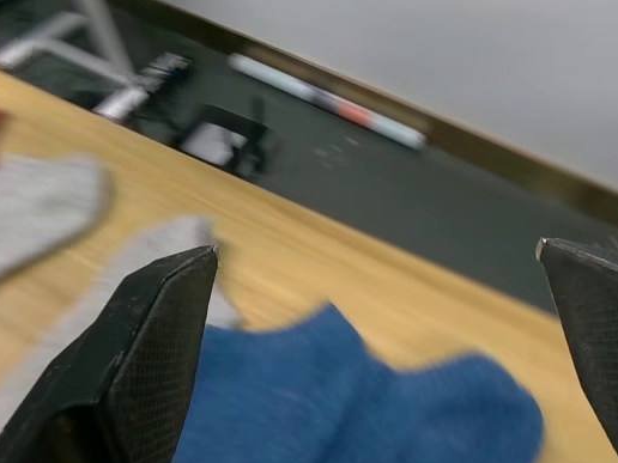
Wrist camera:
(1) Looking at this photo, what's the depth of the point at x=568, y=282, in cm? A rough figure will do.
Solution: 9
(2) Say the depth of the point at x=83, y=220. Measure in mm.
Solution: 343
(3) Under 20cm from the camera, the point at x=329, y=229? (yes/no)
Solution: no
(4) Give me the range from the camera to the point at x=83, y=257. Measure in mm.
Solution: 333
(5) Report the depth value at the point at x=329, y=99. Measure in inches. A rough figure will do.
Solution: 49
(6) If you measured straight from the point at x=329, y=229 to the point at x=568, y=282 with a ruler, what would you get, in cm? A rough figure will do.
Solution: 25
